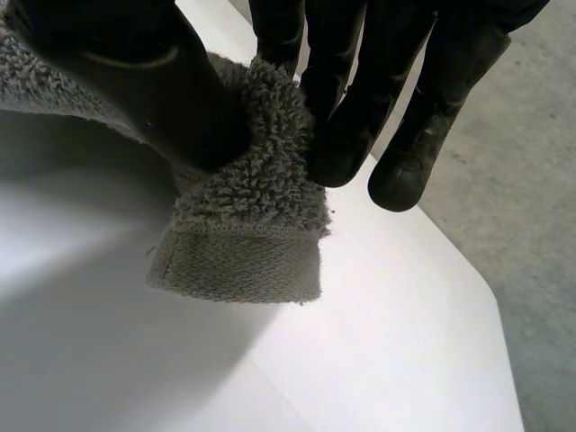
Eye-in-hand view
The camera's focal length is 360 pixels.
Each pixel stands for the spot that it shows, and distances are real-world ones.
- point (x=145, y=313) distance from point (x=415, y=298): 12 inches.
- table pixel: (x=361, y=359)
